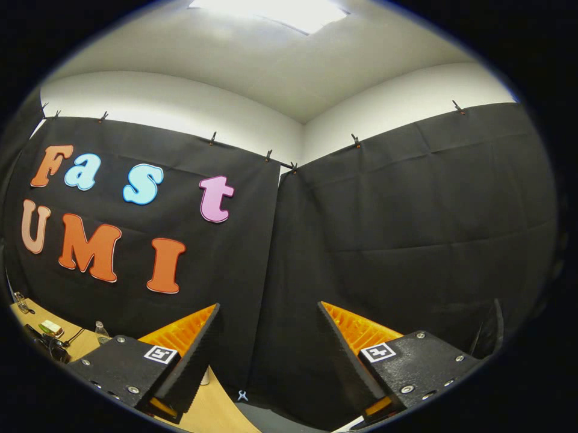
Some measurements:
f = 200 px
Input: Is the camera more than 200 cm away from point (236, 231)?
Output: no
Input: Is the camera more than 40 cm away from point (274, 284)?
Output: yes
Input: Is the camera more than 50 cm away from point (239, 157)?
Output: yes
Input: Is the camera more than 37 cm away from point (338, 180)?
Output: yes
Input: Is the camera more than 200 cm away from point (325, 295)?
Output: no
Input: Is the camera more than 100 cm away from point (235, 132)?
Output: yes
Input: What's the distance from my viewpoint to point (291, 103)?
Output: 239.1 cm
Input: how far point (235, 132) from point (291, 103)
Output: 100.6 cm
